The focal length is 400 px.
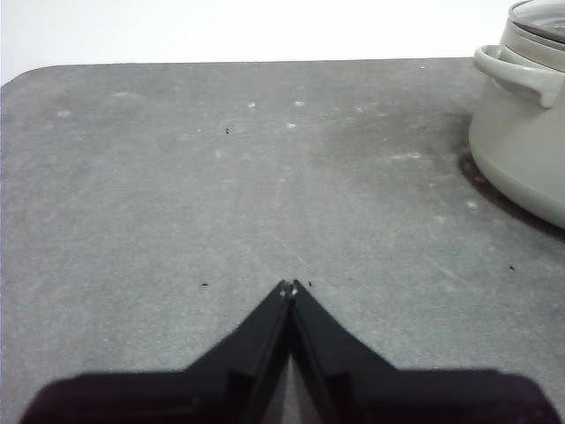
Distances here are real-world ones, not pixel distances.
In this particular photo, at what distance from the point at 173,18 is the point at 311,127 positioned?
345mm

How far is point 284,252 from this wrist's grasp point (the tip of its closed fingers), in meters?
0.167

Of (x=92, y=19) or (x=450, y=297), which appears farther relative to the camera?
(x=92, y=19)

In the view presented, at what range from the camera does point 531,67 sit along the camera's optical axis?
266mm

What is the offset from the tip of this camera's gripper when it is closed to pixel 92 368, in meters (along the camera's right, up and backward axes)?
(-0.108, -0.059, -0.090)

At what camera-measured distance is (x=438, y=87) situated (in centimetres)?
58.2

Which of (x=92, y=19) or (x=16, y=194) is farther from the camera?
(x=92, y=19)

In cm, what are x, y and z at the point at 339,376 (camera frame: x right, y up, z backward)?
(0.8, -2.7, -6.5)

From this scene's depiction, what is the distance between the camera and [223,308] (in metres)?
0.257

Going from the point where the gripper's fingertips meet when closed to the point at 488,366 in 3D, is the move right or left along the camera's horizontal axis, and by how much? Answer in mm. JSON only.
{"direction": "right", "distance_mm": 112}

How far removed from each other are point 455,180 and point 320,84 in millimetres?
291

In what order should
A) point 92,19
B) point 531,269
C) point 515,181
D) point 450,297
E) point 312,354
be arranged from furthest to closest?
point 92,19 > point 515,181 > point 531,269 > point 450,297 > point 312,354

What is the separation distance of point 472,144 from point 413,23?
1.333 feet

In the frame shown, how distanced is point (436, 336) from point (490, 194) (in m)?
0.177

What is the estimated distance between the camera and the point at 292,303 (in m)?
0.113

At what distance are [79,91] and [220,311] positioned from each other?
0.461 m

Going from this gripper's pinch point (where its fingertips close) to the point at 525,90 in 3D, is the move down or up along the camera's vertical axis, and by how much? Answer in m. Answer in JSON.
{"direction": "up", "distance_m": 0.113}

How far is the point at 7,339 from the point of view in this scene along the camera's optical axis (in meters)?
0.237

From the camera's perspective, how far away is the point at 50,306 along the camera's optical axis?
10.12 inches

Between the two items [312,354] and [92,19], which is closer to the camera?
[312,354]

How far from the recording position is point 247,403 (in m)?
0.068

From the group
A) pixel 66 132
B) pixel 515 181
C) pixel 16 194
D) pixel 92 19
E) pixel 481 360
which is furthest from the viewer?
pixel 92 19

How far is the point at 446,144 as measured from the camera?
17.41 inches

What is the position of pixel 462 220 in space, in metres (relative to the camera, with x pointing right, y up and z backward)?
(0.143, -0.006, -0.332)

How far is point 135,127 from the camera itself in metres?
0.470

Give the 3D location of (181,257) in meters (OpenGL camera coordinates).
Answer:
(-0.079, -0.033, -0.294)

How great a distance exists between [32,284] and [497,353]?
297 millimetres
